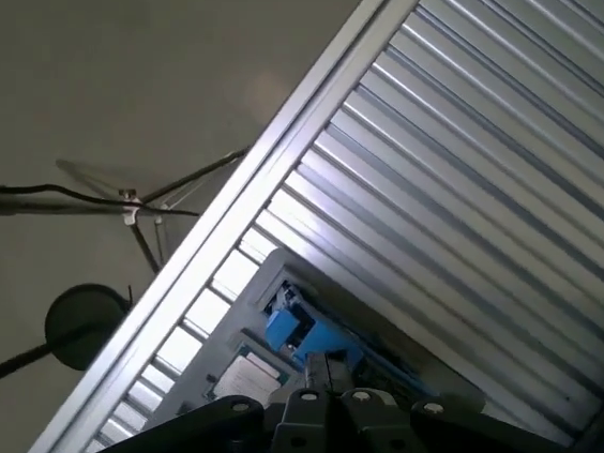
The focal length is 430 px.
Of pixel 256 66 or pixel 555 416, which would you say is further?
pixel 256 66

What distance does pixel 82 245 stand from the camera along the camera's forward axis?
1.121 m

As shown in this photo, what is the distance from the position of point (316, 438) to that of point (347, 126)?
11.36 inches

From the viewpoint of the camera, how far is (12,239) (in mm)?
1116

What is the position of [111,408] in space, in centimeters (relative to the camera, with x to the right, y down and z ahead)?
(-15.6, 14.9, 33.6)

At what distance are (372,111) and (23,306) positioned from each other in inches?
45.63

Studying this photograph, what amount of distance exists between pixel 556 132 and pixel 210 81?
3.145 ft

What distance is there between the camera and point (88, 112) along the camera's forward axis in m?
1.132

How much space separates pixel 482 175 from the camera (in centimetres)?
35.1

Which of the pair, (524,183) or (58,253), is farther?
(58,253)

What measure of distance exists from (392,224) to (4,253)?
3.835ft

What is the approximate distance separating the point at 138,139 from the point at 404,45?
0.939 metres

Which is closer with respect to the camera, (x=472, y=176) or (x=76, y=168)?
(x=472, y=176)

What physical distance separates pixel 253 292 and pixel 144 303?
0.091 metres

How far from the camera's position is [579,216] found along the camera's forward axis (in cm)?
35.2

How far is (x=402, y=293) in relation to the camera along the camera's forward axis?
1.134ft

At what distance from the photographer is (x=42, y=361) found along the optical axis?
1119 mm

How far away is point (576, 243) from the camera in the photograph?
0.351 meters

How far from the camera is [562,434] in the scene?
348 millimetres

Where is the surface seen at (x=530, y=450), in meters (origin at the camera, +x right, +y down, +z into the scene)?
(0.051, 0.050, 0.094)

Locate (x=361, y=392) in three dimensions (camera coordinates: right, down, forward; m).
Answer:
(0.017, 0.048, 0.121)
